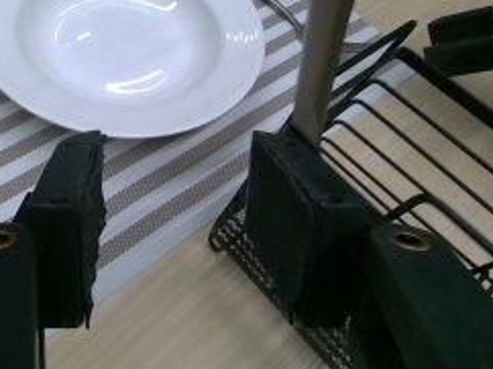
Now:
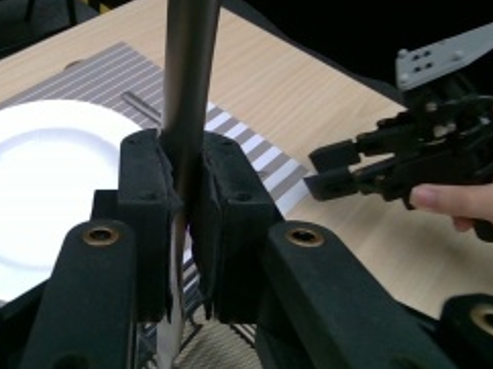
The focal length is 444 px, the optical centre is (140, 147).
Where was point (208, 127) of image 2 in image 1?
out of view
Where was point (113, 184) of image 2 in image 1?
[189, 36]
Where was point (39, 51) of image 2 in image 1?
out of view
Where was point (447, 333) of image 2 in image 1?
on the gripper
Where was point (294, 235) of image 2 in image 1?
on the gripper
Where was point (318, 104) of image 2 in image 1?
out of view
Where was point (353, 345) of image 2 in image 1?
on the gripper
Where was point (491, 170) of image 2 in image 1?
out of view
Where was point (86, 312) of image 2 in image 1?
on the gripper
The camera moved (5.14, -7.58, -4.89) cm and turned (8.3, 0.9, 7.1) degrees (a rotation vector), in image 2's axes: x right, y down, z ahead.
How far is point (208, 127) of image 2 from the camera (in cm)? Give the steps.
In image 1: out of view, so can't triangulate
Depth ≈ 48.2 cm
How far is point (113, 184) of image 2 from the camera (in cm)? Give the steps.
In image 1: (189, 36)
Lens distortion: small
With the camera's turn undone = (189, 36) rotated by (-8.3, -0.9, -7.1) degrees = (171, 98)
Shift in y = 98 - 184 = -86 px
Pixels from centre = 98 - 147 = -49 px
Depth = (focal length · move down - pixels from centre · move ahead) / shift = (444 · (-7.58) - (-49) · (-4.89)) / (-86) = (-3365.52 - 239.61) / (-86) = -3605.13 / (-86) = 41.9 cm
